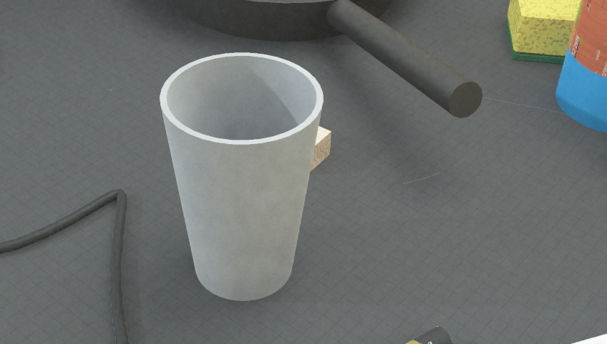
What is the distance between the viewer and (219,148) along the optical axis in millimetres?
359

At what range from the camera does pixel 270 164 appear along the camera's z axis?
1.208 ft

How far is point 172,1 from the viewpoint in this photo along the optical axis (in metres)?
0.660

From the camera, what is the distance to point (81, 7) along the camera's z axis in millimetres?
667

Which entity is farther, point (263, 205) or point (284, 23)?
point (284, 23)

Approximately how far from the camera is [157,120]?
55.4cm

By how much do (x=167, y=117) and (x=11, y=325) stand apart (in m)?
0.139

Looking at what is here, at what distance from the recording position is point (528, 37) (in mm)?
615

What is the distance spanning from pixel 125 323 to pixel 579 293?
237mm

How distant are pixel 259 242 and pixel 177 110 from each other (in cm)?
7.4

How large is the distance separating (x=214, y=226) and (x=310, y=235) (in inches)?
3.55

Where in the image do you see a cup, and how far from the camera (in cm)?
(238, 177), 37.0 cm

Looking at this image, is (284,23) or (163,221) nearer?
(163,221)

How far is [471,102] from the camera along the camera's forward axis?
471mm

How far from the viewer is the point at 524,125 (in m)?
0.564

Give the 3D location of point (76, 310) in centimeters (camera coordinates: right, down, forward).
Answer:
(-11.5, 7.0, 42.4)

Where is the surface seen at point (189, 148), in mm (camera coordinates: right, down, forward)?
(-50, -10, 367)

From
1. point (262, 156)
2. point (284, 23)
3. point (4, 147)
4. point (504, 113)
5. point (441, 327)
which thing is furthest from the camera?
point (284, 23)
